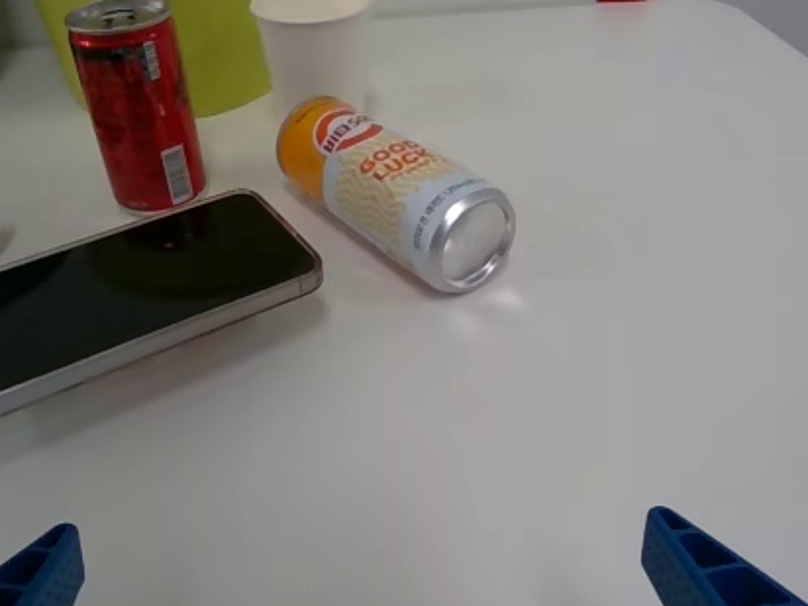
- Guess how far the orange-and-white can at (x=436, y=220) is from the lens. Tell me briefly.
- About 12.9 inches.
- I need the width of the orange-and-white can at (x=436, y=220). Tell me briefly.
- 2.0 inches, roughly.
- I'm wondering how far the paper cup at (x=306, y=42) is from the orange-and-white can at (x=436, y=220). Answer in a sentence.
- It comes to 6.4 inches.
